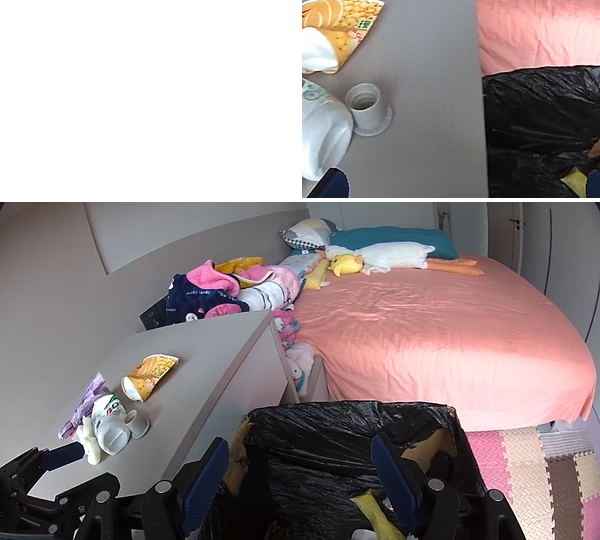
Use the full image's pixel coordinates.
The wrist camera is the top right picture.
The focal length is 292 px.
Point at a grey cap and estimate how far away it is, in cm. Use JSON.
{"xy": [369, 110], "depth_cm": 17.7}
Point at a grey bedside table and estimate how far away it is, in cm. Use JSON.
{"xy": [397, 174], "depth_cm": 17.7}
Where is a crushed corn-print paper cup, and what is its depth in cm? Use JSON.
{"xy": [331, 32], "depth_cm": 20.6}
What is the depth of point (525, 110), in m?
0.383
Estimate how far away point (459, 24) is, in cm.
27.7
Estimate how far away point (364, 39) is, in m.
0.256
